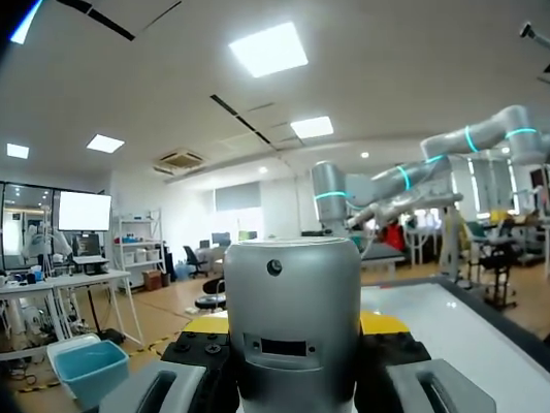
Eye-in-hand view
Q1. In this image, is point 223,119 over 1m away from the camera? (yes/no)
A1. Yes

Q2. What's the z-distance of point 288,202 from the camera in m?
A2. Estimated at 5.35m.

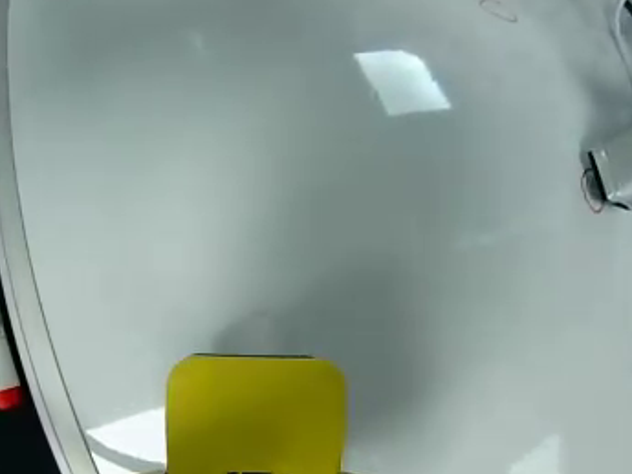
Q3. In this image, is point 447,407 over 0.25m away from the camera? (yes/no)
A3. No

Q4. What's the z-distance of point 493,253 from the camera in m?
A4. Estimated at 0.19m.

